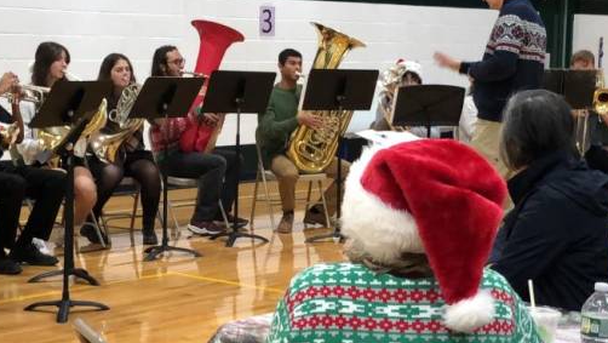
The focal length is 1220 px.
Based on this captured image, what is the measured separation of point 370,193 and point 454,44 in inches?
414

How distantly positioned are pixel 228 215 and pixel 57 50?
78.0 inches

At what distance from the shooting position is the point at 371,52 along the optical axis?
1157 centimetres

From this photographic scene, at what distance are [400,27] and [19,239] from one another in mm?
5742

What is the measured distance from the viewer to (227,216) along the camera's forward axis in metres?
8.49

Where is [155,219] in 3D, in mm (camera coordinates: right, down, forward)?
(-1010, 330, 8334)

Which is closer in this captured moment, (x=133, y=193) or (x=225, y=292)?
(x=225, y=292)

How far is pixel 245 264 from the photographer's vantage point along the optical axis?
724 cm

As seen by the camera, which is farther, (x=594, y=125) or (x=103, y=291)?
(x=594, y=125)

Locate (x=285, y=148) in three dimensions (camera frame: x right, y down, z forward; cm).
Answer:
(-13, -16, 847)

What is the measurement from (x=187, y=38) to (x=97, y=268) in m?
3.35

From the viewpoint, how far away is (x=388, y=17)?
11723mm

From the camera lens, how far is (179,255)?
7514 mm

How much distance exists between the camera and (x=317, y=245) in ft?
26.1

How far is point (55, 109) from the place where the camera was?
19.4 feet

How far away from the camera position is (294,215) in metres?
9.09

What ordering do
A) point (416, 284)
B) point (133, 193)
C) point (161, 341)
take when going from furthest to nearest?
point (133, 193), point (161, 341), point (416, 284)

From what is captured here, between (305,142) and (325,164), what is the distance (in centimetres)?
22

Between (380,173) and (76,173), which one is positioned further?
(76,173)

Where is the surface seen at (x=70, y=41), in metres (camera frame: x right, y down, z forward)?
(-1.73, -0.96, 9.10)

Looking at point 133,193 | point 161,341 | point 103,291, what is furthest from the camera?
point 133,193

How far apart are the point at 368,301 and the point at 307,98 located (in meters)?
5.56

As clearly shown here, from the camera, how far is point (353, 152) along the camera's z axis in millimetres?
9710
